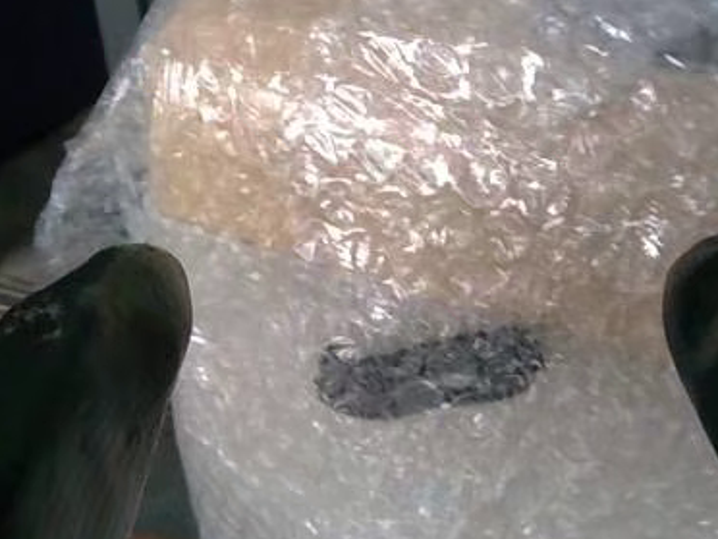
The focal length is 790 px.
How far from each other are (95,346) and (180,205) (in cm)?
10.1

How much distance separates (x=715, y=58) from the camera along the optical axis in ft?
0.42

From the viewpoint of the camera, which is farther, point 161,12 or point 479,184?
point 161,12

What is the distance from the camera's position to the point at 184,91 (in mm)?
166

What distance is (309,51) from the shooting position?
15.6 centimetres

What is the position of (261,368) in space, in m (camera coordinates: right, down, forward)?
(-0.021, 0.021, 0.174)

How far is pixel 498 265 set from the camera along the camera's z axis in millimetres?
140

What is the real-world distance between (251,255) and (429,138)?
0.158 ft

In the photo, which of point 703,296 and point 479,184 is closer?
point 703,296

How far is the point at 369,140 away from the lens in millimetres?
149

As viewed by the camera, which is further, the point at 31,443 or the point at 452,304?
the point at 452,304

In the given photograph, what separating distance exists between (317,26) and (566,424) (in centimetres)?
9.2

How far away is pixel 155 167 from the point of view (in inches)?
6.84

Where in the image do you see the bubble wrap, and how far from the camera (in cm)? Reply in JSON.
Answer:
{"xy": [498, 167], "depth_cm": 13.8}

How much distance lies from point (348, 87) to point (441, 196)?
29mm

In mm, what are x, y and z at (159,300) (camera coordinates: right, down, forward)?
(-24, 4, 98)

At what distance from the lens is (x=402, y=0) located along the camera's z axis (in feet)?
0.51

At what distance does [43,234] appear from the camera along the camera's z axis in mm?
205
